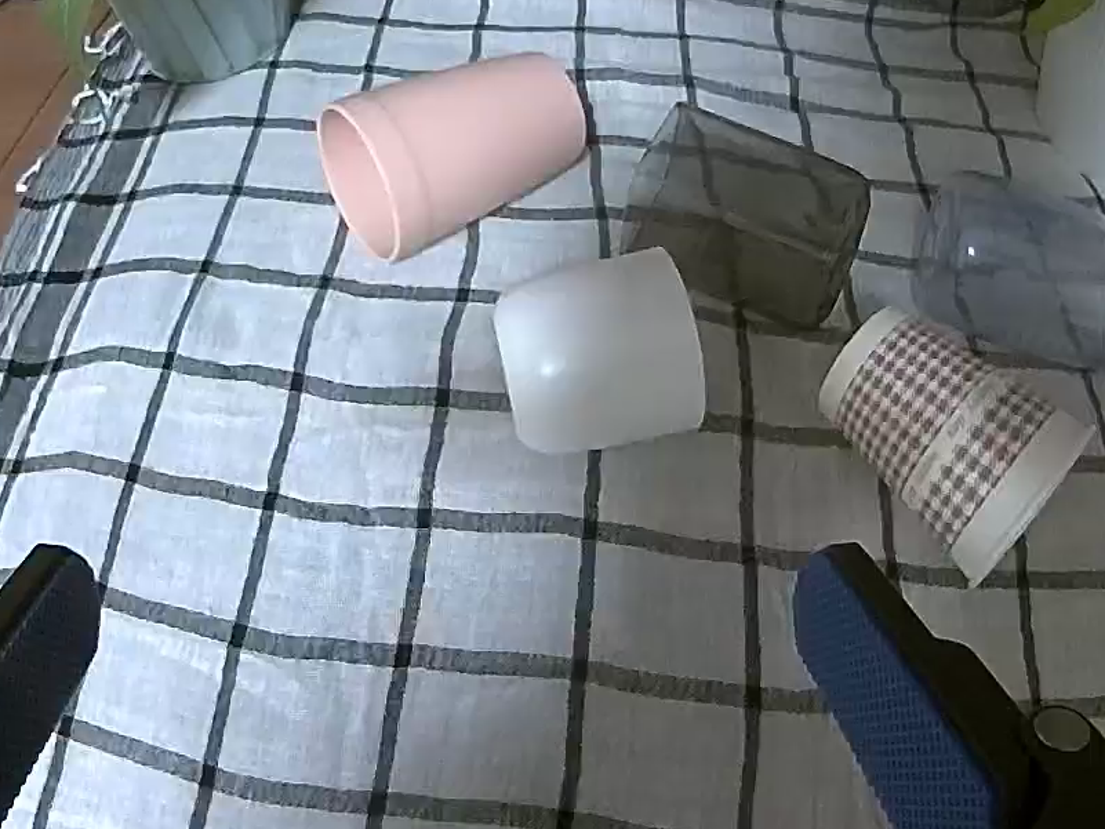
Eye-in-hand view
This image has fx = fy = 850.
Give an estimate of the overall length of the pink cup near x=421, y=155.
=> 121 millimeters
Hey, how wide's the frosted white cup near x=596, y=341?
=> 65 millimeters
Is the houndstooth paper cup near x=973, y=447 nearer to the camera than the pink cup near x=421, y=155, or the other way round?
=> the houndstooth paper cup
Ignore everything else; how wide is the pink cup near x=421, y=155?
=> 66 millimeters
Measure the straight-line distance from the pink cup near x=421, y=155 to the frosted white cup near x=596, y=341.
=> 110 millimeters
